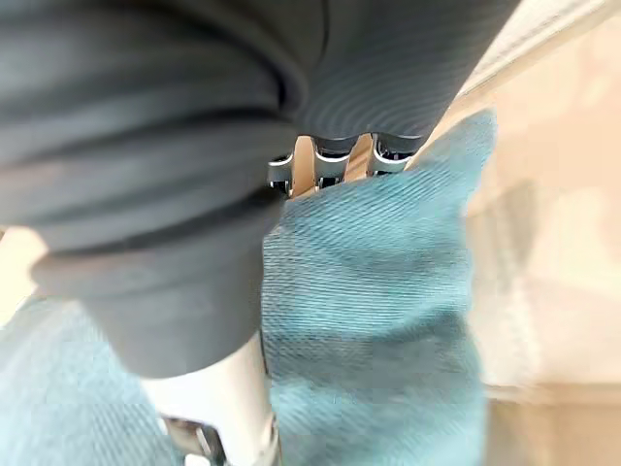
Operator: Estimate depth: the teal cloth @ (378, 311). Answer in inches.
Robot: About 3.8 in.
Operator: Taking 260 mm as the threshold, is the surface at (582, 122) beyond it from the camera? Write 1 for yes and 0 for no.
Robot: 0
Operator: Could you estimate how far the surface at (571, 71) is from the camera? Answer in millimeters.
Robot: About 109 mm.
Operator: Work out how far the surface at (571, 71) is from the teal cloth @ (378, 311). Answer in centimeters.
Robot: About 11.7 cm.
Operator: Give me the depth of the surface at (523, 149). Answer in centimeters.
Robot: About 12.7 cm.
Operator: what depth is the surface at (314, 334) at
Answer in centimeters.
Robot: About 9.4 cm.
